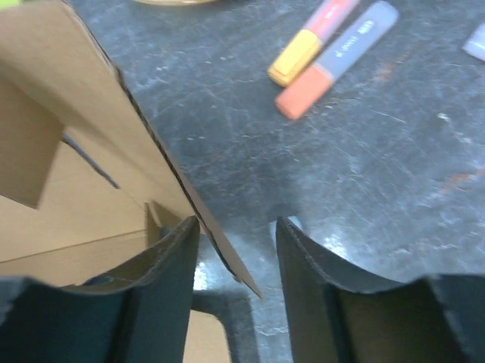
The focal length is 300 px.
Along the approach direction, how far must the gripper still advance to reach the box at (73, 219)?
4.8 cm
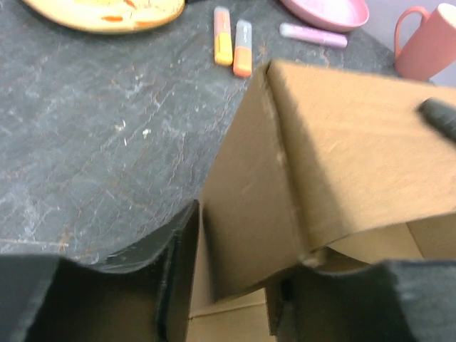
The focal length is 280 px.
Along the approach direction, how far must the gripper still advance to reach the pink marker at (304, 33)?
37.1 cm
